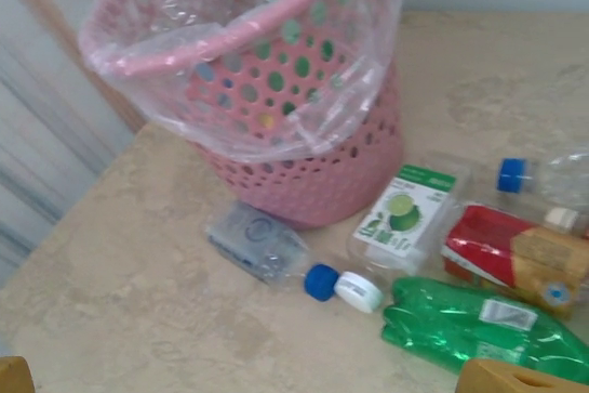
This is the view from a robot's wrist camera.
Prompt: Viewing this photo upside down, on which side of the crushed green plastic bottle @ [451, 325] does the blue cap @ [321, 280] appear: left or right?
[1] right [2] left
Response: 1

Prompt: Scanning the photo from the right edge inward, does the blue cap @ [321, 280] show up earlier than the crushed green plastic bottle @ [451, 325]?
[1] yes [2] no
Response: 2

